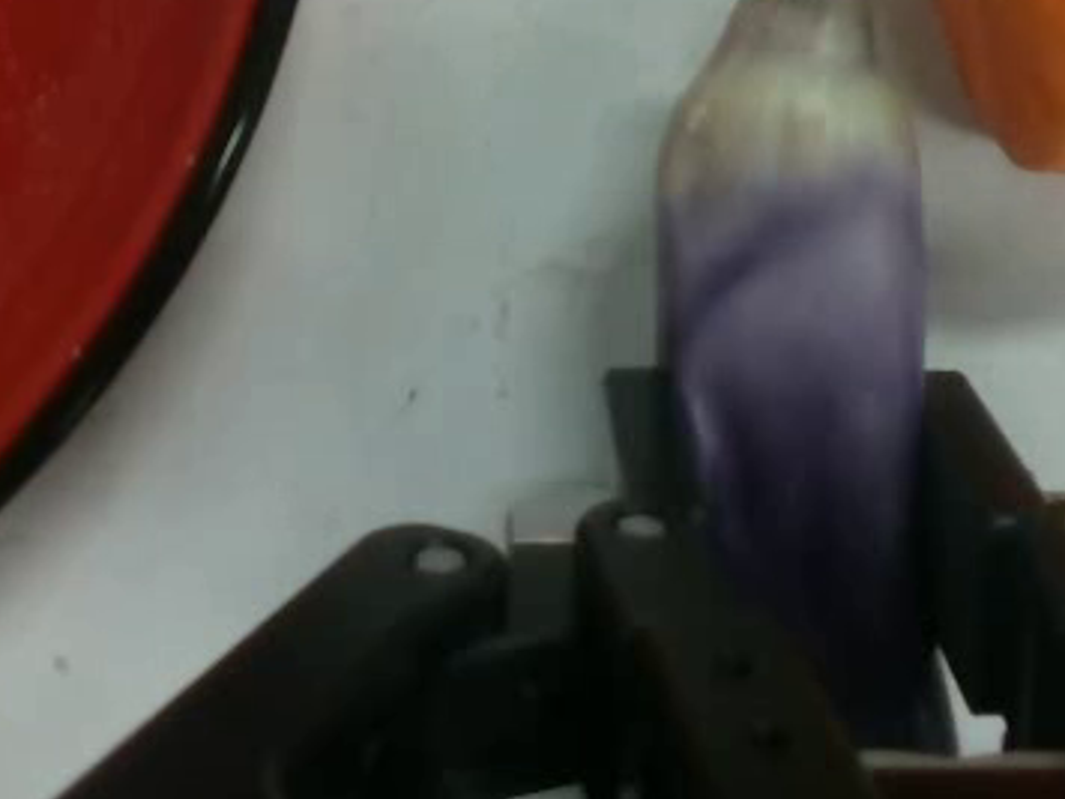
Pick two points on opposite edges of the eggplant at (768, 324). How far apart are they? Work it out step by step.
Physical size ≈ 2.4 cm
Opposite edges: (660, 330), (923, 317)
Size in the image = √((923 - 660)² + (330 - 317)²) = 263 px
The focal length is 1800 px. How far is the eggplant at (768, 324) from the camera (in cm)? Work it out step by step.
Distance = focal length × physical size / size in the image = 1800 × 2.4 / 263 = 16.4 cm
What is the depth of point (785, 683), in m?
0.108
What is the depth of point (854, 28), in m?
0.172
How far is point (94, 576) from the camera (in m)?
0.222
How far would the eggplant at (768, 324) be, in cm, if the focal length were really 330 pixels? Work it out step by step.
Distance = focal length × physical size / size in the image = 330 × 2.4 / 263 = 3.0 cm
